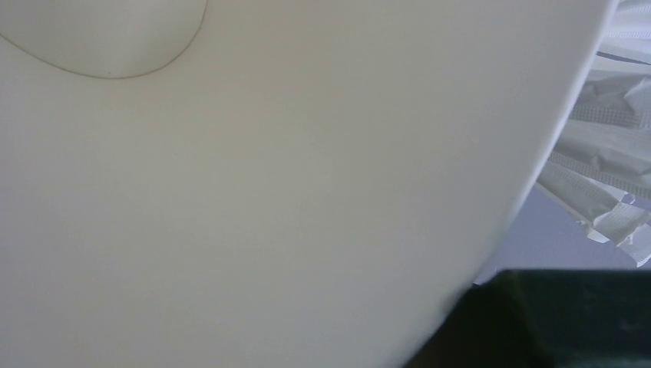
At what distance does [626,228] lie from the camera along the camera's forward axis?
0.106 metres

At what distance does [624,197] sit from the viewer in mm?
102

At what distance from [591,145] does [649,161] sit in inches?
0.58

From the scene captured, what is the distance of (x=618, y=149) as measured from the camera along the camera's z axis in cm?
9.5

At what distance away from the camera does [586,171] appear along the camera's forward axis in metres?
0.107

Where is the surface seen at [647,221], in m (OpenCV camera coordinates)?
(0.100, 0.011, 0.102)

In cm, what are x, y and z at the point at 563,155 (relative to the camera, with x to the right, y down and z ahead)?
(8.1, -1.0, 11.1)

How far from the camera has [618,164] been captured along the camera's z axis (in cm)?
9.7

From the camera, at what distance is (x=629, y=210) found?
0.102 m

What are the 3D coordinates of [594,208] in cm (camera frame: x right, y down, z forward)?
(9.1, 0.7, 11.0)

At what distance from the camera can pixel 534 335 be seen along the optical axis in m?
0.031

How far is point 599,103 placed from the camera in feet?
0.321

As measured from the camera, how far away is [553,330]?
0.030 m

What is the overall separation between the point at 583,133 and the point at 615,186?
1.9 centimetres
